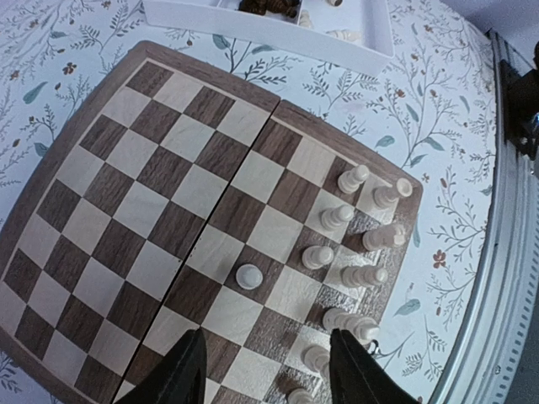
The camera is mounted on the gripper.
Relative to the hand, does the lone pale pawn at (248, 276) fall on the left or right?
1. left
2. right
1
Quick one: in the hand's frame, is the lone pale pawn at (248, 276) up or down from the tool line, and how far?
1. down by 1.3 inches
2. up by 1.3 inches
1
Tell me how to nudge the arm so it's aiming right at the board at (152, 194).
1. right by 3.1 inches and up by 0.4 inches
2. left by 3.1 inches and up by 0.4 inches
2
